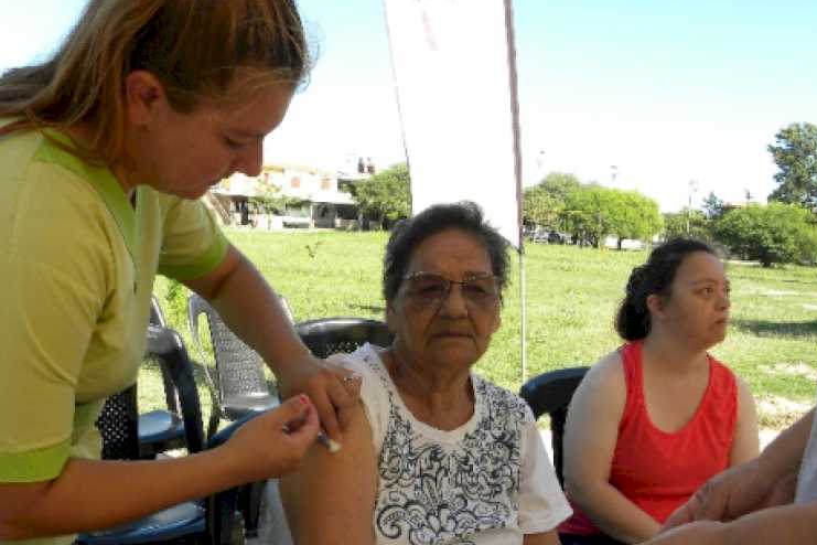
Input: Compute the depth of the red tank top in camera coordinates.
A. 2.39 meters
B. 1.18 meters
Output: A. 2.39 meters
Input: Give me the range from the camera to the eyeglasses near (442, 287).
A. 4.01 meters
B. 2.03 meters
Output: B. 2.03 meters
Input: Between the spot at (108, 136) and the spot at (415, 354), what's closest to the camera?
A. the spot at (108, 136)
B. the spot at (415, 354)
Output: A. the spot at (108, 136)
Input: What's the 3D distance the red tank top near (663, 451) to the eyeglasses near (442, 287)?
A. 1.28 meters
B. 0.60 meters
C. 2.72 meters
D. 0.28 meters
Output: B. 0.60 meters
Input: Who's closer to the camera, the spot at (402, 433) or the spot at (148, 89)?
A. the spot at (148, 89)
B. the spot at (402, 433)
Output: A. the spot at (148, 89)
